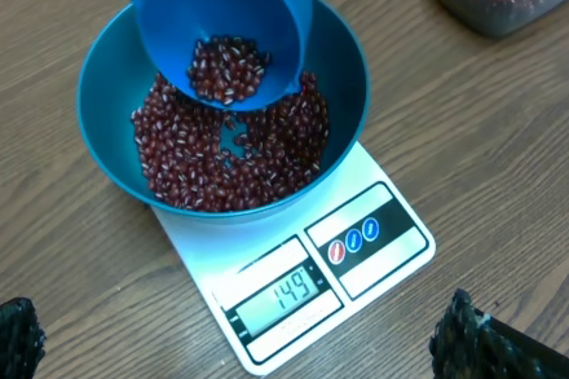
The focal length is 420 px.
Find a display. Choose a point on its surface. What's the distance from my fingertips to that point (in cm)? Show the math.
Where the fingertips would meet: pixel (241, 323), depth ≈ 9.5 cm
Display: pixel (291, 290), depth ≈ 27.2 cm
Ahead = object depth − fingertip depth = 27.2 − 9.5 = 17.7 cm
Right of the fingertips ≈ 3.0 cm
Down from the fingertips ≈ 4.1 cm
Total distance = √(ahead² + right² + down²) = √(17.7² + 3.0² + 4.1²) = 18.4 cm
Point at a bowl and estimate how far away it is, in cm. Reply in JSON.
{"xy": [119, 70], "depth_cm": 27.5}
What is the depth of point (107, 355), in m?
0.28
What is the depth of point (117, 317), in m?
0.28
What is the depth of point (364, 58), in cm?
24.3
